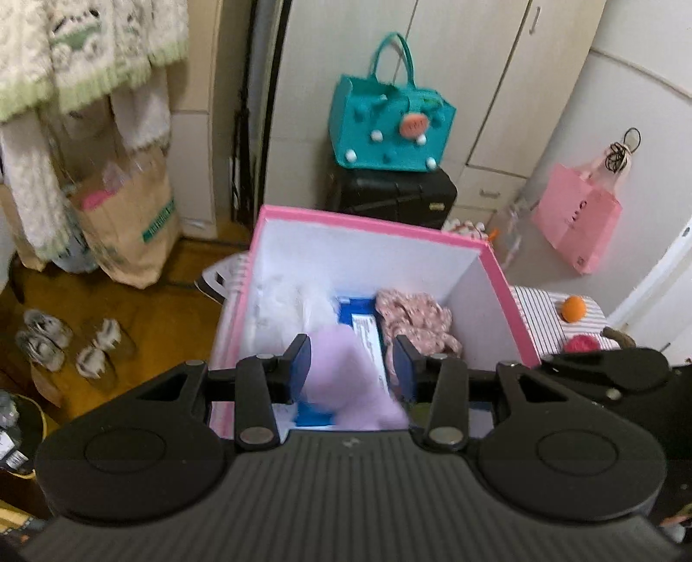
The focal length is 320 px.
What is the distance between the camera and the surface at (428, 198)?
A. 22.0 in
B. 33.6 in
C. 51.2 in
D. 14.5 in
B. 33.6 in
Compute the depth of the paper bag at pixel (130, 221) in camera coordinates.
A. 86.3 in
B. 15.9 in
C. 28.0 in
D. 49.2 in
C. 28.0 in
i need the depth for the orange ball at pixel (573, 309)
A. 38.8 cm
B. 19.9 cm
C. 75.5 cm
A. 38.8 cm
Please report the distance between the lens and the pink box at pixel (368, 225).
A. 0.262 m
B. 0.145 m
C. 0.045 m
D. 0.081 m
A. 0.262 m
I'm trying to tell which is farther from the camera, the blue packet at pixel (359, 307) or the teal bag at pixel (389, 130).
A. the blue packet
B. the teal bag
B. the teal bag
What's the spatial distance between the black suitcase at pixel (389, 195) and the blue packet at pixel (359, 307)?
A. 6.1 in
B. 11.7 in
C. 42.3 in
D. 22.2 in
D. 22.2 in
